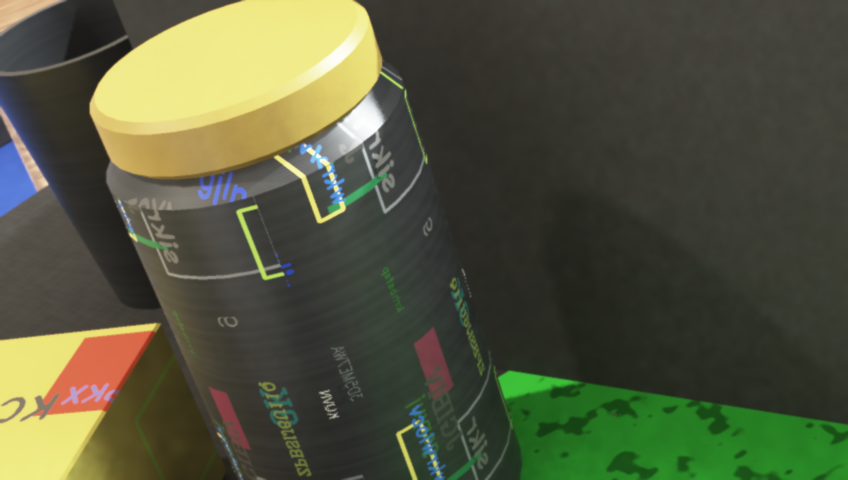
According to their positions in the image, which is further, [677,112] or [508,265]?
[508,265]

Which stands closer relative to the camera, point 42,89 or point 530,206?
point 530,206

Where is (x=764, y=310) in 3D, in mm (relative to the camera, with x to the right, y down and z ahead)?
(88, 18, 401)

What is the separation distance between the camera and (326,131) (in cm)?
34.7

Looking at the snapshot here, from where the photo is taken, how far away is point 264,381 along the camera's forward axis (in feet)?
1.21

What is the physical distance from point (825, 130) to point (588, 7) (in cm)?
6.4

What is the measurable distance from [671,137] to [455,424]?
0.295 ft

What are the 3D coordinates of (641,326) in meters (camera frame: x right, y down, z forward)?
(0.060, 0.024, 0.429)

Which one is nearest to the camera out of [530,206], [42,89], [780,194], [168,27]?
[780,194]

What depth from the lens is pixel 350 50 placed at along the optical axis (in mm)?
348

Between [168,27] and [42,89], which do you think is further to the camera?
[42,89]

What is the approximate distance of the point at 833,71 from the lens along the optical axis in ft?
1.14

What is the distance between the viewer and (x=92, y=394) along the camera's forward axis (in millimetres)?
417

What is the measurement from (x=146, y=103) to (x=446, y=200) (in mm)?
118

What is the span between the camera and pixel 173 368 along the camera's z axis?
1.461ft

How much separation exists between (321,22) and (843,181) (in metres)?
0.13

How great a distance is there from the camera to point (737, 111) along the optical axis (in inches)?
14.56

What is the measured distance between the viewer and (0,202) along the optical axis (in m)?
2.42

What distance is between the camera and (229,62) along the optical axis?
1.176 ft

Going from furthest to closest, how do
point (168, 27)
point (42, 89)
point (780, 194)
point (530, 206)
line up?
point (42, 89), point (168, 27), point (530, 206), point (780, 194)

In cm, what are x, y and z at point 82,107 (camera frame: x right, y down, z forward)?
(-11.5, -4.4, 51.8)

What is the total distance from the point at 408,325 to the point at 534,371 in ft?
0.34

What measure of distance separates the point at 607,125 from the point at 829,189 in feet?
0.19
